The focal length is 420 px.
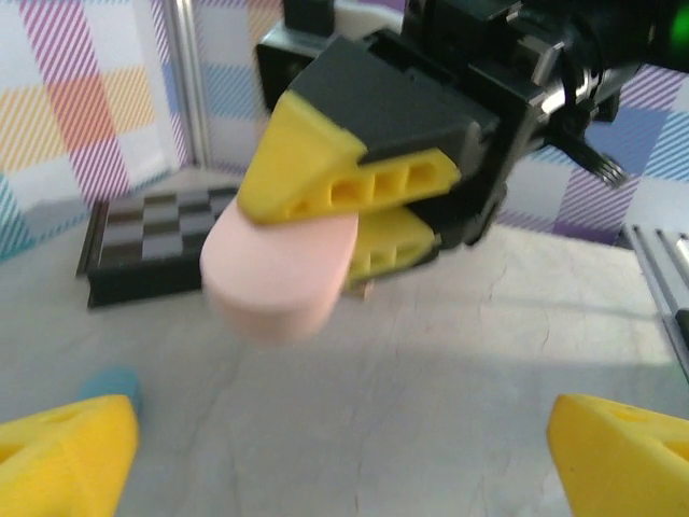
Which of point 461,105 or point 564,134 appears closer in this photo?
point 461,105

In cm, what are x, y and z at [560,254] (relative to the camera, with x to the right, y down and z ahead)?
(28.6, -0.7, 54.2)

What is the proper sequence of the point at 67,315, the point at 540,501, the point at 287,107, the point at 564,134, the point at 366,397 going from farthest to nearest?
the point at 67,315 > the point at 366,397 > the point at 540,501 > the point at 564,134 > the point at 287,107

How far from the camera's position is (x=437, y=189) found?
0.13 meters

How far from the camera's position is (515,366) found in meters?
0.38

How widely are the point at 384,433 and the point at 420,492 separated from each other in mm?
48

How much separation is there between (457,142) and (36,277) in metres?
0.51

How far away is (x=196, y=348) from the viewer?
38.0 cm

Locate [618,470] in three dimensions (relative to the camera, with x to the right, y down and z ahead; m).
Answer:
(0.046, 0.035, 0.069)

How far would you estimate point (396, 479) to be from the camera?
0.932 ft

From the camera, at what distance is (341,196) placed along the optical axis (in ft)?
0.41

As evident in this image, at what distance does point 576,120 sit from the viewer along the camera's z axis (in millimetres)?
166

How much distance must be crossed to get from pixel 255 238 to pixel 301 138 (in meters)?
0.03

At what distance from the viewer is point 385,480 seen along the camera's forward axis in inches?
11.15

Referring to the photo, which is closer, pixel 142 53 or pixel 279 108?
pixel 279 108

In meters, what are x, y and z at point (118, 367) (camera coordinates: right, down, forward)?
(-0.187, 0.092, 0.358)

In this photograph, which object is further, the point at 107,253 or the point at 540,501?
the point at 107,253

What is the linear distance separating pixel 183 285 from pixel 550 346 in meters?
0.37

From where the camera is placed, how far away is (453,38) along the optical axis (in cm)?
13.4

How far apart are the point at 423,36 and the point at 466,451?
0.27 metres

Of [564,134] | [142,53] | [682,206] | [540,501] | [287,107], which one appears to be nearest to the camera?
[287,107]

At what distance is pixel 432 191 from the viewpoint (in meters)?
0.13

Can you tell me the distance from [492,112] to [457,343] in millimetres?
301
